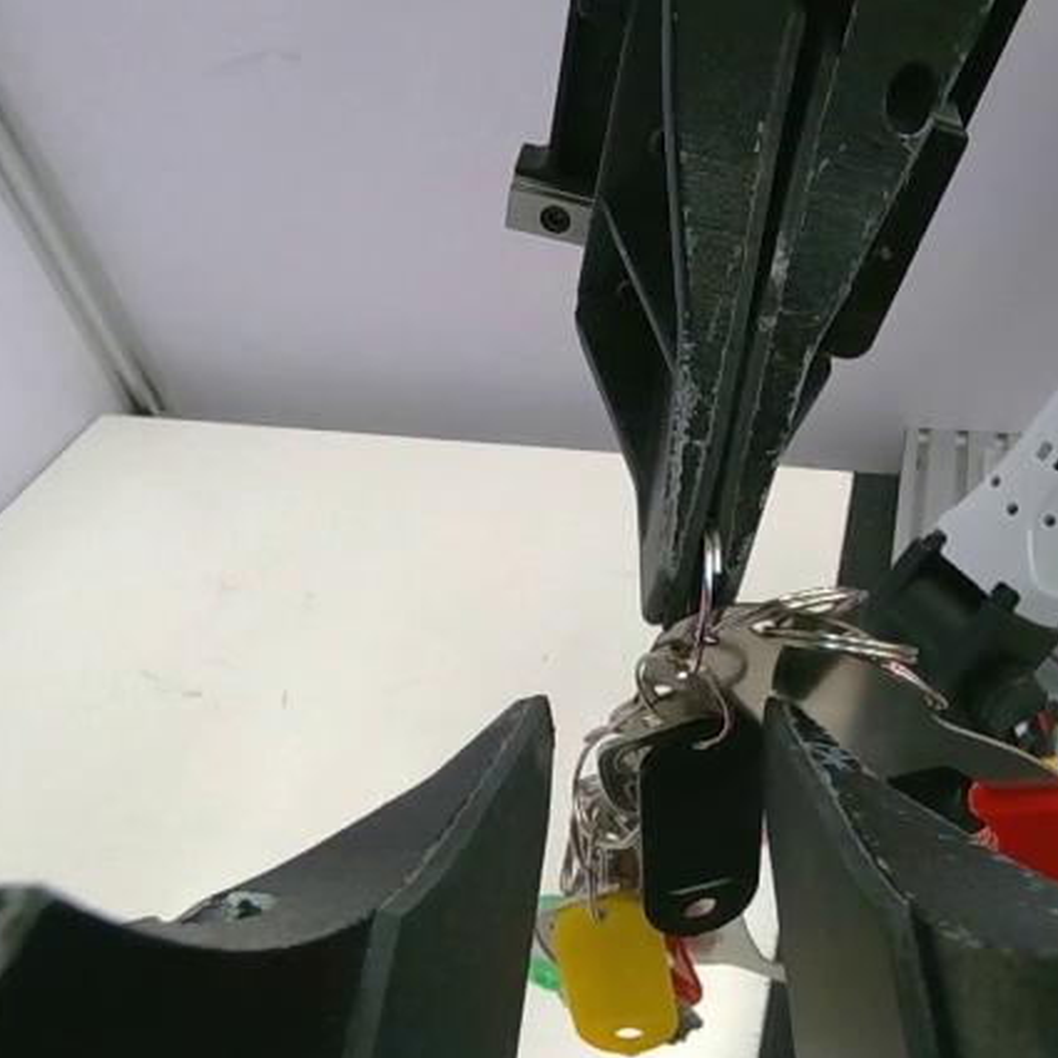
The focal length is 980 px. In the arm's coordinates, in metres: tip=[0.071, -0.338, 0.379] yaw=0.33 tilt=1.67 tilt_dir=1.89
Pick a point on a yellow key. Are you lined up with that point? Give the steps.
Yellow key: at (618, 994)
Where the gripper would land if it went straight down: (661, 755)
Error right in the image ≈ -0.015 m
Error up in the image ≈ -0.014 m
Image right, in the arm's axes = (cos(yaw), sin(yaw)) = (cos(0.33), sin(0.33)) = (0.946, 0.324)
Image up, in the arm's axes = (-sin(yaw), cos(yaw)) = (-0.324, 0.946)
Move = error right × image right + error up × image up = -0.015 × (0.946, 0.324) + (-0.014) × (-0.324, 0.946) = (-0.010, -0.018) m
New position = tip + move = (0.071, -0.338) + (-0.010, -0.018) = (0.061, -0.356) m
Length of the move = √((-0.010)² + (-0.018)²) = 0.021 m
Lined up (within 0.02 m)? 0.021 ≥ 0.02, so no
